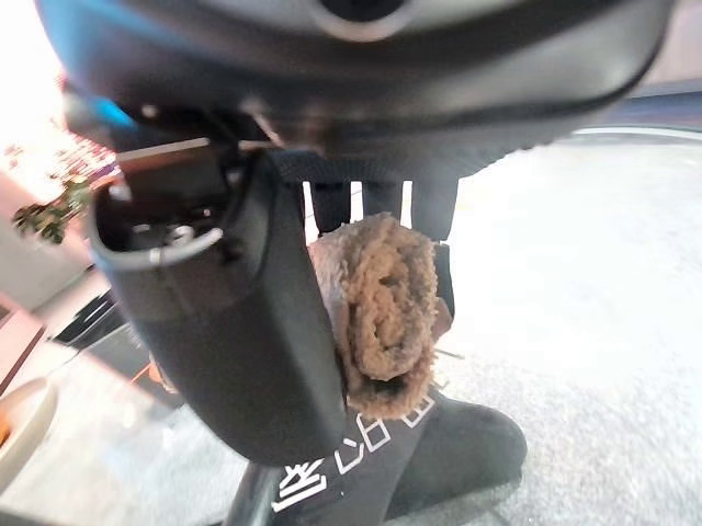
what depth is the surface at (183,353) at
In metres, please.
About 0.065 m.
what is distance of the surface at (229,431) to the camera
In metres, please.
About 0.079 m.
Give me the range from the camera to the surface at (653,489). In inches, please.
About 13.6 in.
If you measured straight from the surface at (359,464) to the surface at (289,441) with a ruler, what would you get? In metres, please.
About 0.081 m.
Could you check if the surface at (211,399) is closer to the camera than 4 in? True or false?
True.
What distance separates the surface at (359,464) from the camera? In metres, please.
About 0.150 m.
